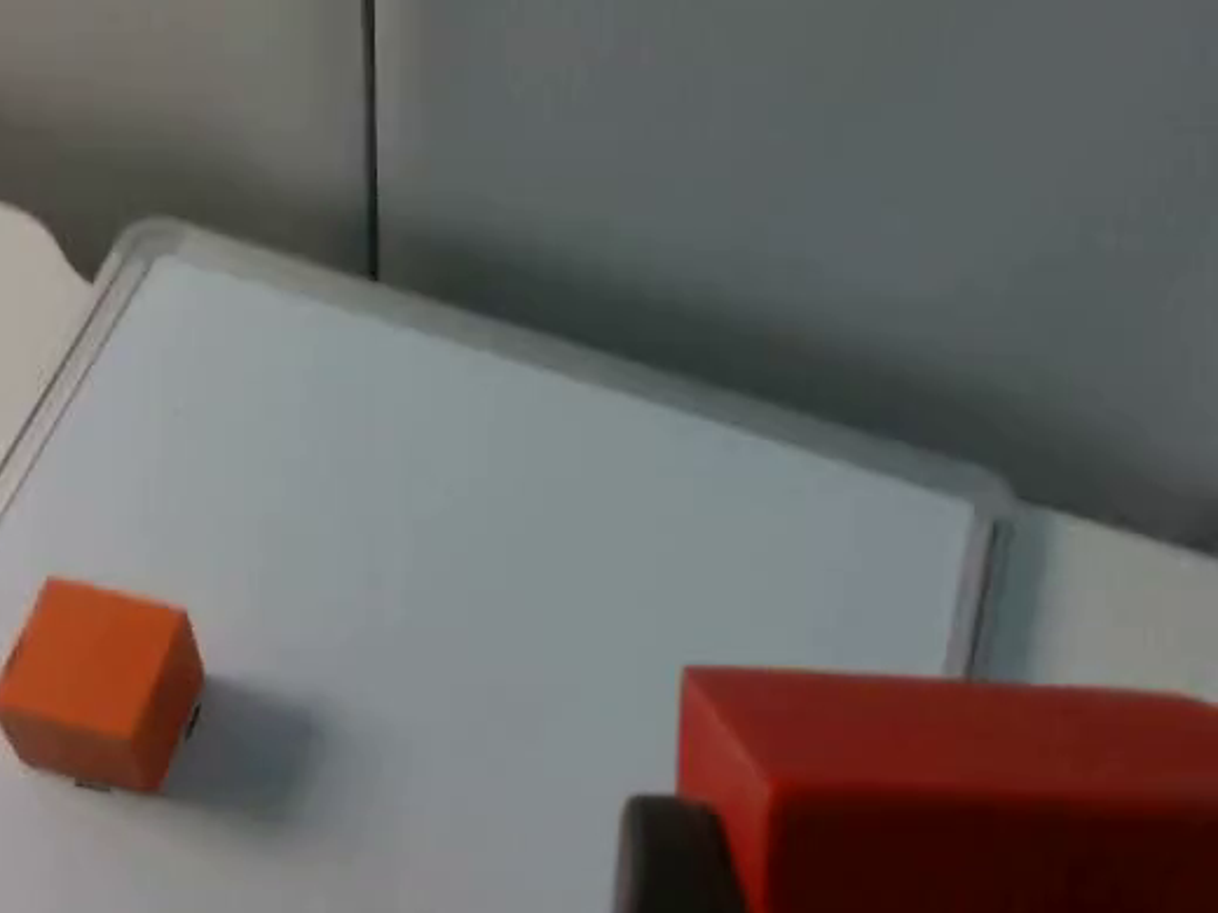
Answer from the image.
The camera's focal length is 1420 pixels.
The depth at the orange cube near [94, 682] is 47.2 centimeters.
From the look of it, the red cube near [963, 843] is 9.6 centimeters from the camera.
A gripper closing on the orange cube near [94, 682] needs an opening of about 7.1 centimeters.
